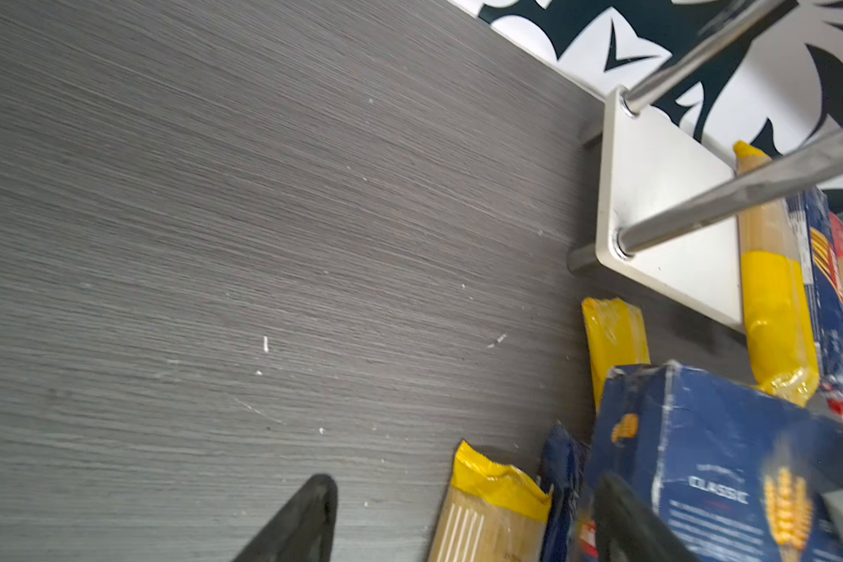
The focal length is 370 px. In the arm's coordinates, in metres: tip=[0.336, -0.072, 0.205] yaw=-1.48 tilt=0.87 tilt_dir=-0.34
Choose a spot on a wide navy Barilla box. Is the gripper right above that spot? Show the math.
Wide navy Barilla box: pixel (730, 460)
Where the gripper would land: (334, 445)
Gap right in the picture ≈ 0.184 m
Gap up in the picture ≈ -0.005 m
Picture right, in the arm's axes = (cos(yaw), sin(yaw)) = (cos(-1.48), sin(-1.48)) = (0.091, -0.996)
Picture up, in the arm's axes = (-sin(yaw), cos(yaw)) = (0.996, 0.091)
Move = gap right × picture right + gap up × picture up = 0.184 × (0.091, -0.996) + (-0.005) × (0.996, 0.091) = (0.012, -0.184) m
Goal = tip + move = (0.336, -0.072) + (0.012, -0.184) = (0.348, -0.256) m
Length of the move = √(0.012² + (-0.184)²) = 0.184 m
Lined up (within 0.02 m)? 0.184 ≥ 0.02, so no
